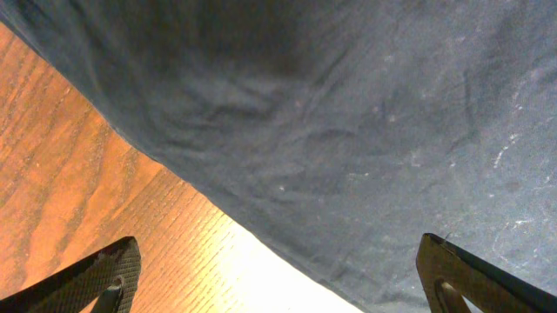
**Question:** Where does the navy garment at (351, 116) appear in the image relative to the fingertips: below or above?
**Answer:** Above

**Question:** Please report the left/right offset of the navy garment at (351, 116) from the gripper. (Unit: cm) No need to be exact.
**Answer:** Right 5 cm

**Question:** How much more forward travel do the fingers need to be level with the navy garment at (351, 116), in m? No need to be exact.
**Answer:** ~0.10 m

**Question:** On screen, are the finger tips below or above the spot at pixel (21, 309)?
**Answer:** Above

